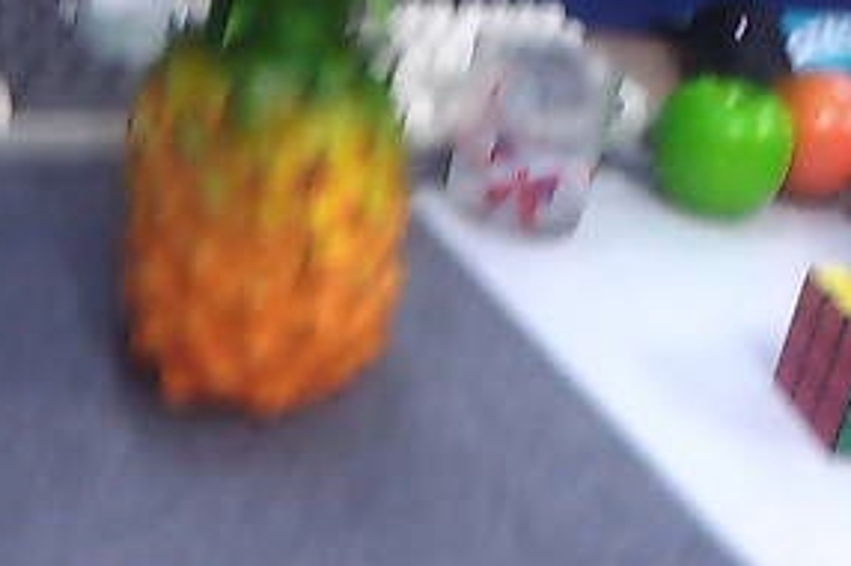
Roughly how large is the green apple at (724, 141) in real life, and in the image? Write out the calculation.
True size ~ 7.8 cm
Edges: (724, 78), (724, 215)
Size in pixels = 215 - 78 = 137 px
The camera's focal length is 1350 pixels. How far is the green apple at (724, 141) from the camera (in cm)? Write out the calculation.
Distance = focal length * true size / size in pixels = 1350 * 7.8 / 137 = 76.9 cm
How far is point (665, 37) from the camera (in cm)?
99.0
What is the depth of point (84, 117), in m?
0.629
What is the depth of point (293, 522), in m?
0.403
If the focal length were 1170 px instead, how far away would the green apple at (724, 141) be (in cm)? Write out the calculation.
Distance = focal length * true size / size in pixels = 1170 * 7.8 / 137 = 66.6 cm
